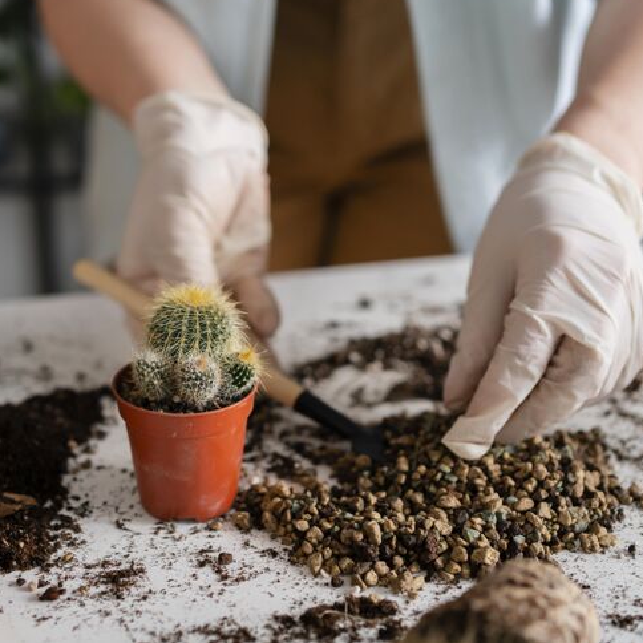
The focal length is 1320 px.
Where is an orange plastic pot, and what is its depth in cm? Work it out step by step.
Pixel: (186, 457)
Edge pixels: (112, 391), (234, 494)
Apparent size = √((234 - 112)² + (494 - 391)²) = 160 px
Physical size ≈ 7.3 cm
Distance from the camera = focal length × physical size / apparent size = 1320 × 7.3 / 160 = 60.2 cm
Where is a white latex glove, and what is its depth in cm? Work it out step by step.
Pixel: (551, 298)
Edge pixels: (474, 457), (599, 154)
Apparent size = √((599 - 474)² + (457 - 154)²) = 328 px
Physical size ≈ 16.0 cm
Distance from the camera = focal length × physical size / apparent size = 1320 × 16.0 / 328 = 64.4 cm
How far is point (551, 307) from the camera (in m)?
0.629
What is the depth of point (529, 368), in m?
0.626
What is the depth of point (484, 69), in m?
0.869
